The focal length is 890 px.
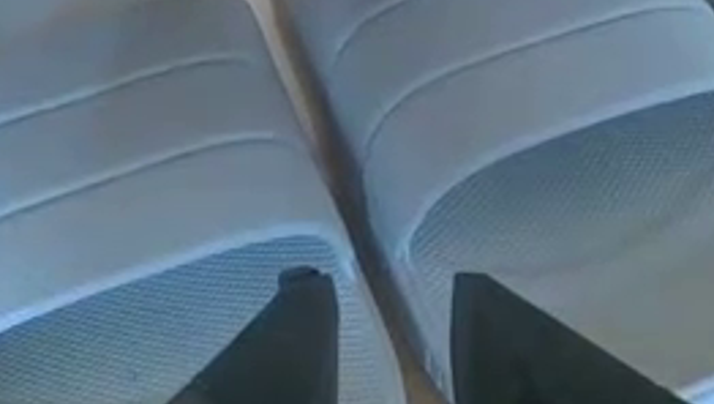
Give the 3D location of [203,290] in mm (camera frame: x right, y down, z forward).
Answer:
(-33, 19, 191)

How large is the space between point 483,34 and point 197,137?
67 mm

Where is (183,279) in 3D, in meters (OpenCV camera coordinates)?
(-0.037, 0.017, 0.189)

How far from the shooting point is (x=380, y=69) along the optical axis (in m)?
0.200

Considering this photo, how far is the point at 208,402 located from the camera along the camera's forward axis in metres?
0.071

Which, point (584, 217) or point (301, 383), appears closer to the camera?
point (301, 383)

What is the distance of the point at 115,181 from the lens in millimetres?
183

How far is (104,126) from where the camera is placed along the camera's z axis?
19.0 cm

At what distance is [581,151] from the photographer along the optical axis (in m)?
0.202

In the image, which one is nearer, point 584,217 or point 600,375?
point 600,375

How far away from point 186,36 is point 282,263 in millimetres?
58

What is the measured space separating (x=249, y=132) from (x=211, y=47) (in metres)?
0.025

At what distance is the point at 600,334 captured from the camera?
0.611 ft

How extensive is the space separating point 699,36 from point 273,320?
0.486ft

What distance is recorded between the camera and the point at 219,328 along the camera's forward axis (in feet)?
0.635

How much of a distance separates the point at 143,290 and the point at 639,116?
11.6cm

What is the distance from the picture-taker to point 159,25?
0.205 metres

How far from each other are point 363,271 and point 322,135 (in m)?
0.039

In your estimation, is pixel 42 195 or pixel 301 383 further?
pixel 42 195

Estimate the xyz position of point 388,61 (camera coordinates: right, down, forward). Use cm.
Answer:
(0.7, -3.2, 20.0)

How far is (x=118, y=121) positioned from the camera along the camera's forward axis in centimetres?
19.1
